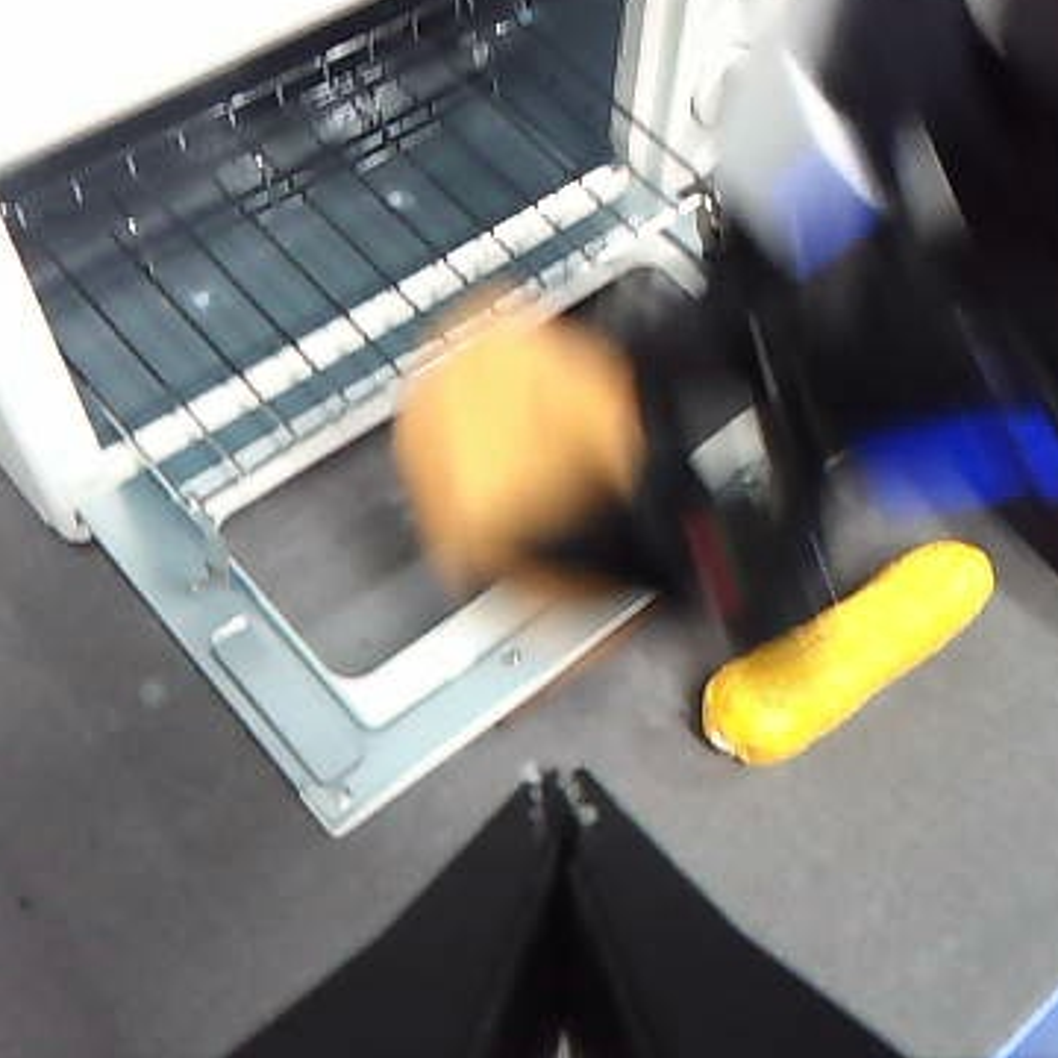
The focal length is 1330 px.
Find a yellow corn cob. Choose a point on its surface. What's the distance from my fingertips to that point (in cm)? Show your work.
Where the fingertips would meet: pixel (570, 866), depth ≈ 12.3 cm
Yellow corn cob: pixel (794, 689), depth ≈ 47.1 cm
Ahead = object depth − fingertip depth = 47.1 − 12.3 = 34.8 cm
Right of the fingertips ≈ 8.2 cm
Down from the fingertips ≈ 2.1 cm
Straight-line distance = √(ahead² + right² + down²) = √(34.8² + 8.2² + 2.1²) = 35.8 cm
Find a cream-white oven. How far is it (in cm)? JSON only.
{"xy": [168, 130], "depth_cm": 60.6}
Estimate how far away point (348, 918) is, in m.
0.460
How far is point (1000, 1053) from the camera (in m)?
0.442
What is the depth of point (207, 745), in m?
0.492
